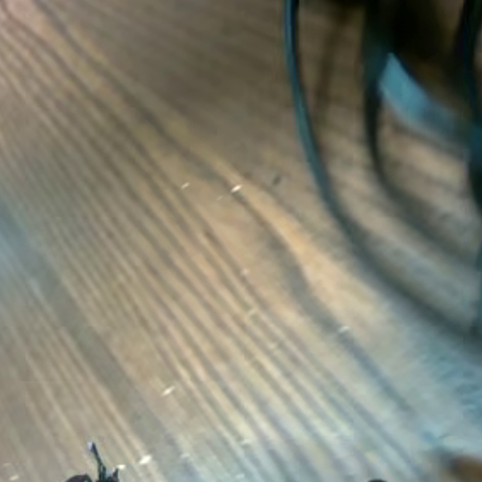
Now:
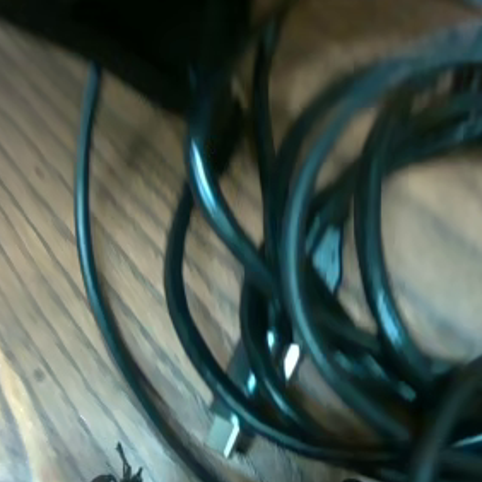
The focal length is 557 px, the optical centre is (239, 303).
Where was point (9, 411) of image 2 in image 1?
[262, 217]
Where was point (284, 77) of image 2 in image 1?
out of view
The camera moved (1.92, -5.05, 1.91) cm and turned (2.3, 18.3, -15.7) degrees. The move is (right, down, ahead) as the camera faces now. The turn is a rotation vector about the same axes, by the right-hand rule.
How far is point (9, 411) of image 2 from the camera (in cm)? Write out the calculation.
Match in image 1: (262, 217)
Lens distortion: small
Corrected for the turn = (262, 217) rotated by (-2.3, -18.3, 15.7) degrees = (103, 222)
Shift in y = 222 − 411 = -189 px
Pixels from centre = 222 − 303 = -81 px
Depth = (focal length × move down − pixels from centre × move ahead) / shift = (557 × (-5.05) − (-81) × 1.91) / (-189) = (-2812.85 − (-154.71)) / (-189) = -2658.14 / (-189) = 14.1 cm
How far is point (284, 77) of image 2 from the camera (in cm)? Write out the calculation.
Match in image 1: out of view, so can't triangulate
Depth ≈ 15.4 cm
